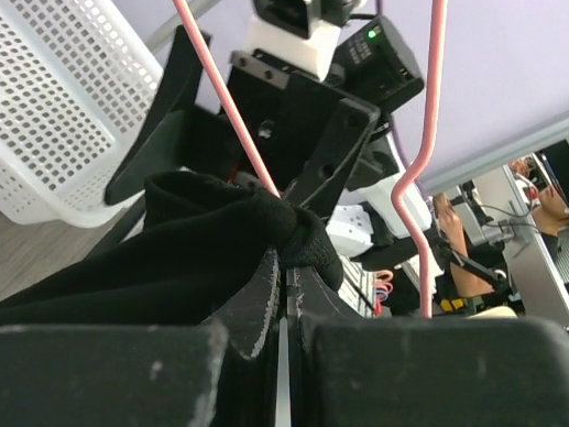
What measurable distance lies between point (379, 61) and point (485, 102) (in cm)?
46.1

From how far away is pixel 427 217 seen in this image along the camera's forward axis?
54.6 centimetres

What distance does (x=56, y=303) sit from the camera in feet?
0.580

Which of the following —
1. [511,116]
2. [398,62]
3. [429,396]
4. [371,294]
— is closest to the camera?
[429,396]

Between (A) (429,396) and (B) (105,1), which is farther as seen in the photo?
(B) (105,1)

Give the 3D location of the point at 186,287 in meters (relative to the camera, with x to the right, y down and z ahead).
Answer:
(-0.036, 0.027, 0.161)

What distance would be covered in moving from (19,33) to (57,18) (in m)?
0.047

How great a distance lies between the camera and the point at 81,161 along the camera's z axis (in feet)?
1.671

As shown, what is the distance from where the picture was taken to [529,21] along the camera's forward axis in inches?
23.76

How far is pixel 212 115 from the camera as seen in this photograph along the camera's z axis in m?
0.288

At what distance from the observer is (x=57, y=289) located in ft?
0.602

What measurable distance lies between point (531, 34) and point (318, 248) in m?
0.643

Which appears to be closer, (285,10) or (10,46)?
(285,10)

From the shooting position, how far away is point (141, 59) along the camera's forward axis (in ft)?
1.730

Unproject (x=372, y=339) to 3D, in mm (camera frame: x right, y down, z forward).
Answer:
(7, 10, 33)

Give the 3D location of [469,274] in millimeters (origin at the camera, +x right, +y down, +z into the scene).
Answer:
(637, 210, 1469)

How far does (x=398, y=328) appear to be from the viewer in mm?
34

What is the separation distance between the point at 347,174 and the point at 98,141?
400mm

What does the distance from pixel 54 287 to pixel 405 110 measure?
646 millimetres

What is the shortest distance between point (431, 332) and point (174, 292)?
0.456 feet

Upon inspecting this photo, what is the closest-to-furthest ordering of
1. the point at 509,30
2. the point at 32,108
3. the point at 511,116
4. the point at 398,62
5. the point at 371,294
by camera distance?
the point at 398,62
the point at 32,108
the point at 509,30
the point at 511,116
the point at 371,294

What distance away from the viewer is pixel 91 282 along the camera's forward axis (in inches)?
7.10

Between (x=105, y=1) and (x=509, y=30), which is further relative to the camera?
(x=509, y=30)
